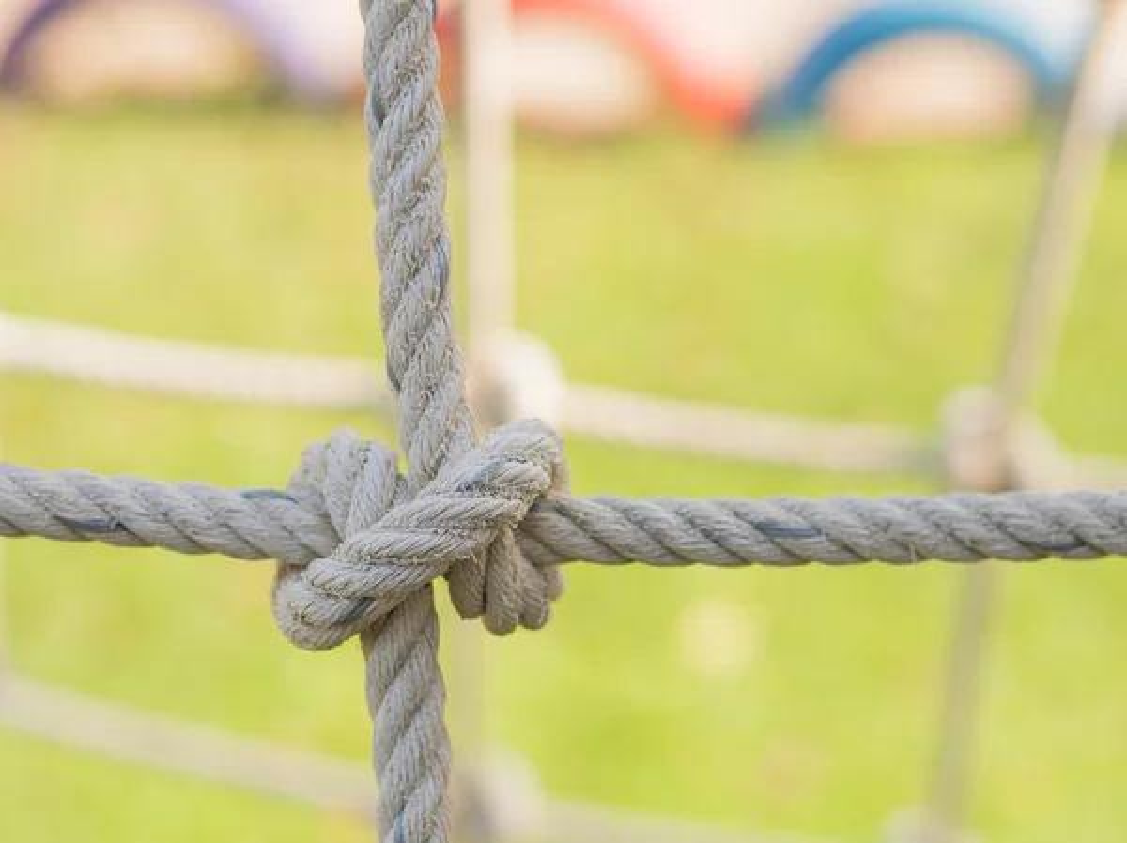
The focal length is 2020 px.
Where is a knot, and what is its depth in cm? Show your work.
Pixel: (421, 534)
Edges: (275, 582), (564, 489)
Size in the image = √((564 − 275)² + (582 − 489)²) = 304 px
Physical size ≈ 7.0 cm
Distance from the camera = focal length × physical size ÷ size in the image = 2020 × 7.0 ÷ 304 = 46.5 cm
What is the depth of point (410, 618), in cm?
48.0
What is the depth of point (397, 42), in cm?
48.7
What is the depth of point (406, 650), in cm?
47.9
